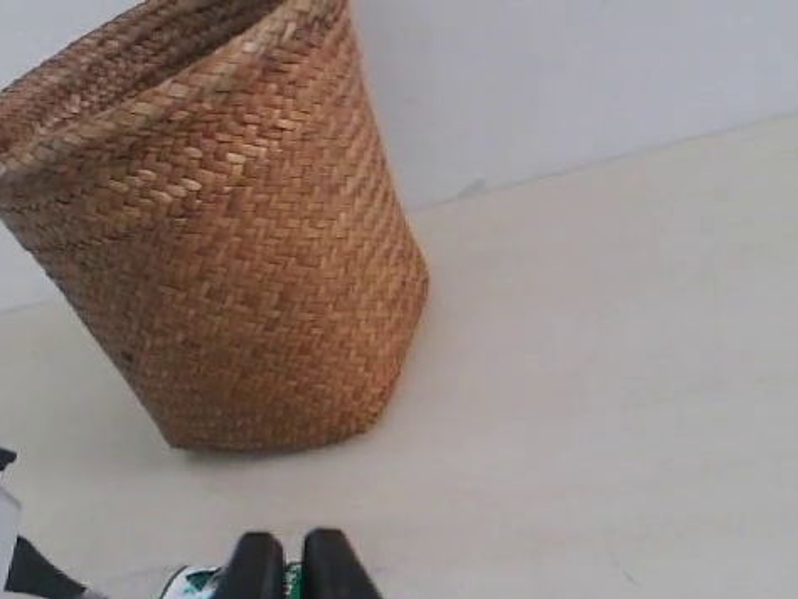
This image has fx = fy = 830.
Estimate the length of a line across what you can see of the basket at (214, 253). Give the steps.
Real size ≈ 21.5 cm
Opposite edges: (95, 339), (368, 96)
Size in pixels = √((368 − 95)² + (339 − 96)²) = 365 px
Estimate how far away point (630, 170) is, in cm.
60.8
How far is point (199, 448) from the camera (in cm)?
56.2
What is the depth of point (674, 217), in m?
0.544
